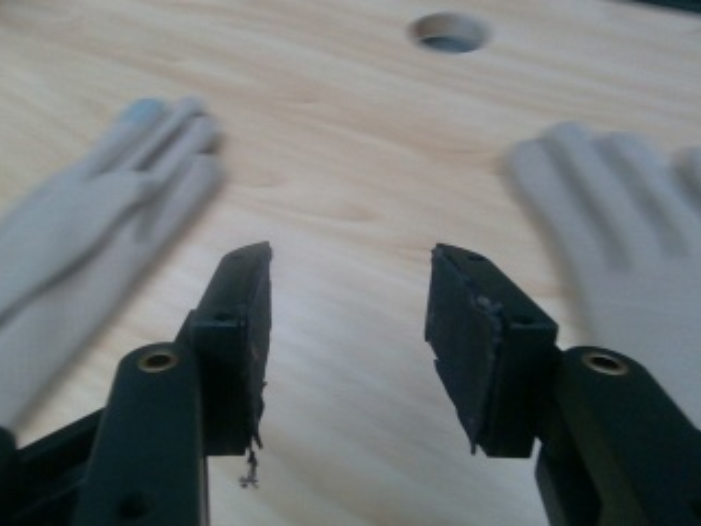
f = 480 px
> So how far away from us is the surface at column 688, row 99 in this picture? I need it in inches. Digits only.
11.0
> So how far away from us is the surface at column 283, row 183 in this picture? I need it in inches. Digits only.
9.2
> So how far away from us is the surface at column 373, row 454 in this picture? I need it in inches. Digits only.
6.4
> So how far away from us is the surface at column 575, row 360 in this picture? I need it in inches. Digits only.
2.8
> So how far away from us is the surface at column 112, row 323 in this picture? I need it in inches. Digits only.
7.4
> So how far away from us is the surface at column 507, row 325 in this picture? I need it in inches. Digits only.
2.9
